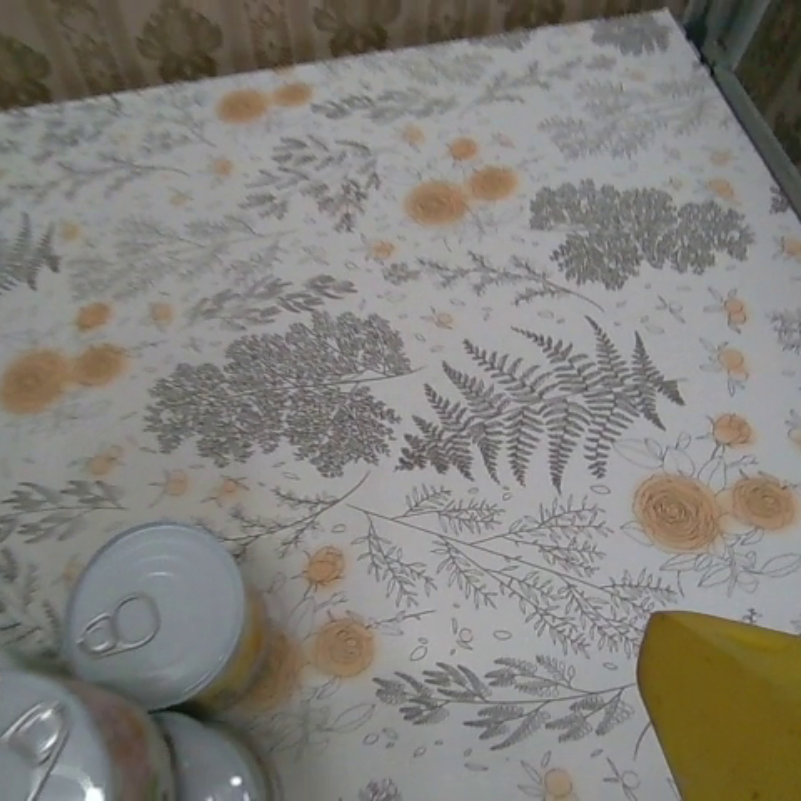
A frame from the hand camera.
The span of the can at column 162, row 609 from edge to edge is 76 millimeters.
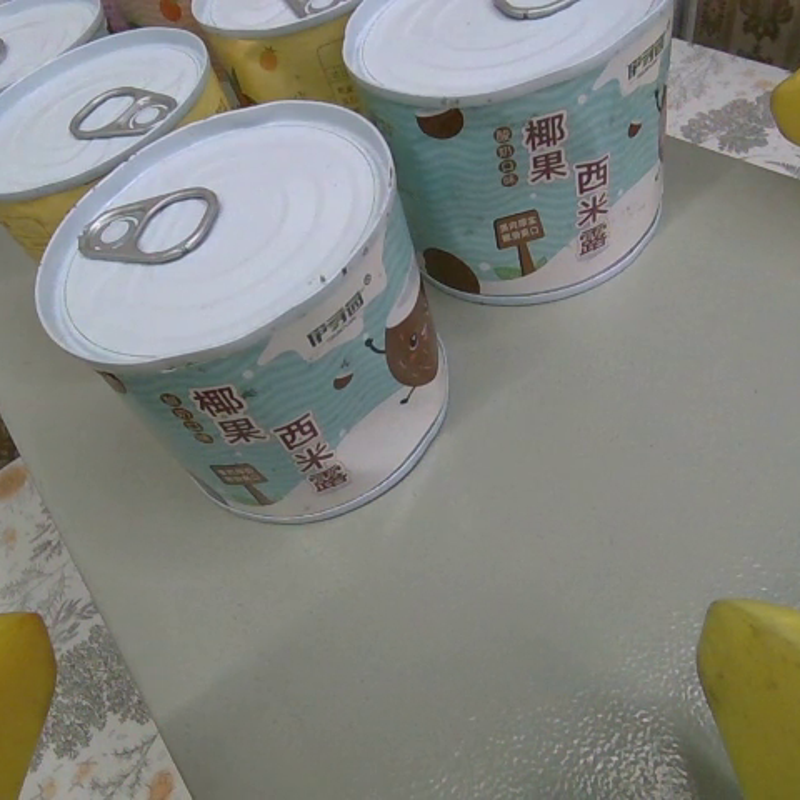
The span of the blue-green can at column 249, row 309 from edge to edge is 65 millimeters.
